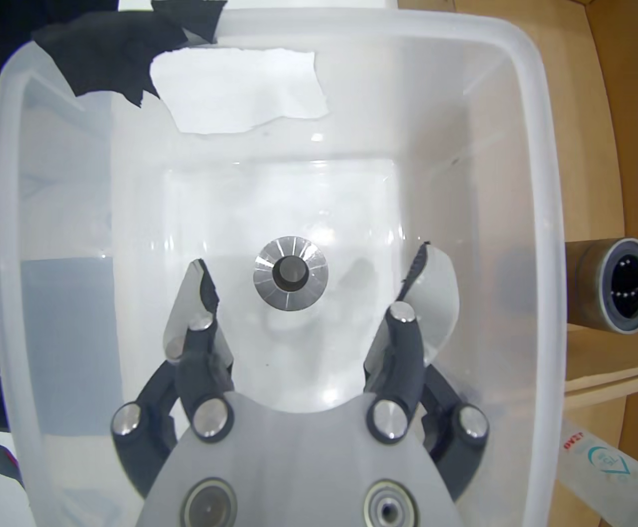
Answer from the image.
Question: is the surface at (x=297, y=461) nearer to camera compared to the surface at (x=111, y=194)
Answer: Yes.

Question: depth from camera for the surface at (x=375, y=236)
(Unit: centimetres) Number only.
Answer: 17

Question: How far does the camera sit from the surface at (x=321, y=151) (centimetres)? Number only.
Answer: 16

